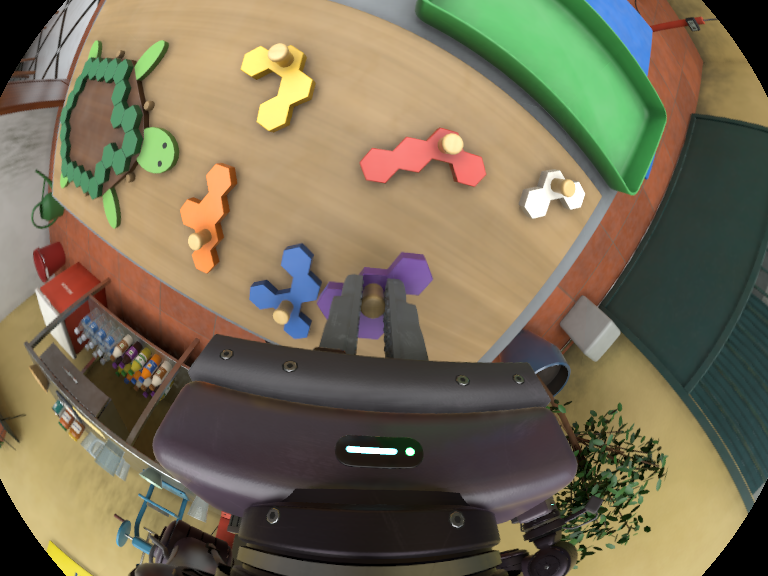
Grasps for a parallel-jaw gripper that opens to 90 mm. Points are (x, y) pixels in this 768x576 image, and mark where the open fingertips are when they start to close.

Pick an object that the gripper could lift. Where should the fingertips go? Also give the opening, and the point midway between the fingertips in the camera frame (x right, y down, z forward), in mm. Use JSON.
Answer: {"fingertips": [[549, 158], [555, 214]], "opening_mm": 52, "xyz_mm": [148, -88, 180]}

